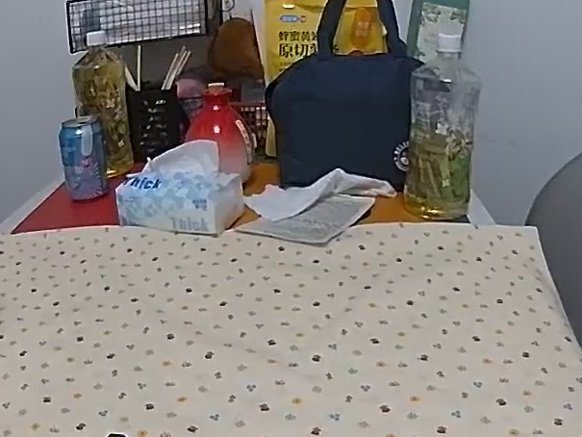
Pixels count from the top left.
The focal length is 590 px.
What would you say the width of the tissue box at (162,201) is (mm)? 70 mm
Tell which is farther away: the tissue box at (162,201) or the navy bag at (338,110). the navy bag
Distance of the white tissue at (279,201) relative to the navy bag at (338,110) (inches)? 5.7 in
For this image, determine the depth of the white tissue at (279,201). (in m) 0.771 m
